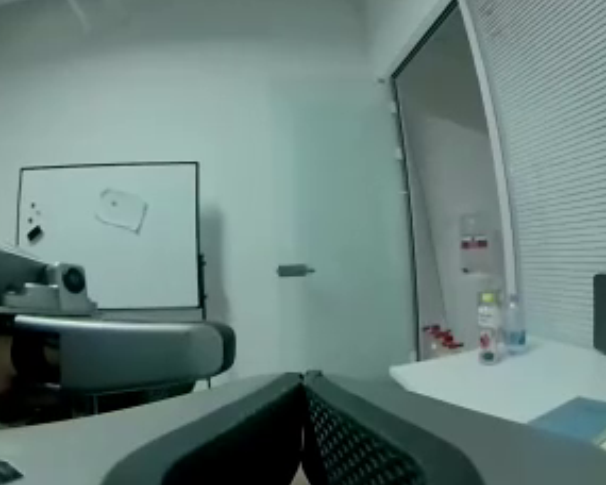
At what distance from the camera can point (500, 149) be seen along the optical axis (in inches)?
45.78

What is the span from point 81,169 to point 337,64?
1976 mm

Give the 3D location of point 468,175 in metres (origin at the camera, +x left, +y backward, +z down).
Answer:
(-1.345, -2.384, -0.524)

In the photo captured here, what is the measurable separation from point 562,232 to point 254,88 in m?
2.10

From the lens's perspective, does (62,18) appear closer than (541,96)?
No

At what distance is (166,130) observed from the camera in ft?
6.84

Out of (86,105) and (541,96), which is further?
(86,105)

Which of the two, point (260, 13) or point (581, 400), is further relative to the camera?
point (260, 13)

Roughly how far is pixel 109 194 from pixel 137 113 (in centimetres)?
72.0

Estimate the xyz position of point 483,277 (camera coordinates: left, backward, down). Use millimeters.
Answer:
(-1329, -2192, 279)

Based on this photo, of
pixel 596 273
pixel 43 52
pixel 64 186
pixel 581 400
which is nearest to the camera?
pixel 581 400

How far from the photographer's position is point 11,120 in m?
1.90

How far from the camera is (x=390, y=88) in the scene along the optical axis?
2.13m

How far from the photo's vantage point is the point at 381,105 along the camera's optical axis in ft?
6.95

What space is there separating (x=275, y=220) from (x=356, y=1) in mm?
2116

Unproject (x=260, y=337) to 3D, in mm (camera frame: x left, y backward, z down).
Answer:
(281, -2104, 631)

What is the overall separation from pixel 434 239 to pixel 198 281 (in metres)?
1.71

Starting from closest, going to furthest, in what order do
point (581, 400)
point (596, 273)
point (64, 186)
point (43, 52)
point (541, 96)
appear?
point (581, 400) → point (596, 273) → point (541, 96) → point (64, 186) → point (43, 52)

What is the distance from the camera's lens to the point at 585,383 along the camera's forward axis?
625mm

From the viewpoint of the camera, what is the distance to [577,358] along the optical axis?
769 millimetres

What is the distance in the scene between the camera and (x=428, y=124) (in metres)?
2.36

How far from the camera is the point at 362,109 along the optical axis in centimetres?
210.0

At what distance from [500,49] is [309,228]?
4.672ft
